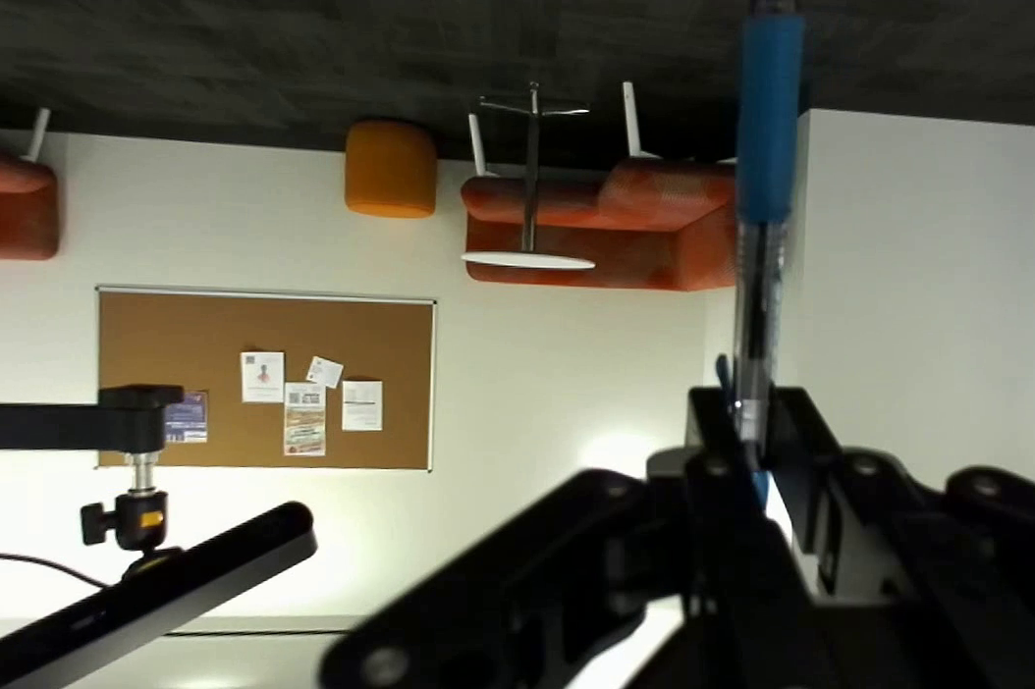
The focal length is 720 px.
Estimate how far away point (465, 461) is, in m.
5.075
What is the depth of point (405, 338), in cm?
496.4
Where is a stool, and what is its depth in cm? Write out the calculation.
Pixel: (391, 170)
Edges: (345, 166), (437, 170)
Apparent size = √((437 − 345)² + (170 − 166)²) = 92 px
Real size ≈ 54.5 cm
Distance from the camera = focal length × real size ÷ apparent size = 720 × 54.5 ÷ 92 = 426.5 cm
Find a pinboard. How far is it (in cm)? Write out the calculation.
Pixel: (207, 339)
Edges: (261, 467), (267, 293)
Apparent size = √((267 − 261)² + (467 − 293)²) = 174 px
Real size ≈ 119.4 cm
Distance from the camera = focal length × real size ÷ apparent size = 720 × 119.4 ÷ 174 = 494.1 cm
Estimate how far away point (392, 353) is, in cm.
497.1
